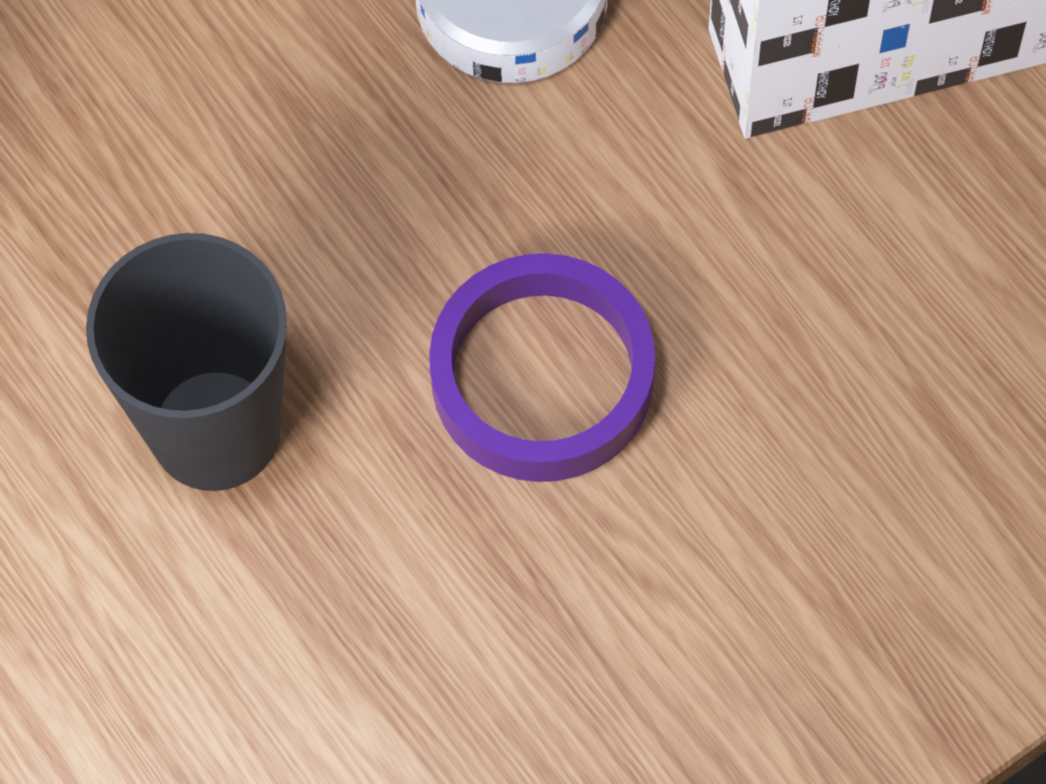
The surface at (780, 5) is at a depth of 1.37 m.
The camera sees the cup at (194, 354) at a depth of 1.42 m.
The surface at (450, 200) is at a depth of 1.47 m.
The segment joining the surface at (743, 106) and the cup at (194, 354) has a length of 0.26 m.
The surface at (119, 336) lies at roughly 1.37 m from the camera.
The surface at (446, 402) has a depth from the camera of 1.41 m.
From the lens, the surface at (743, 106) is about 1.46 m away.
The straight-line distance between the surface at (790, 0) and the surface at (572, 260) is 0.15 m.
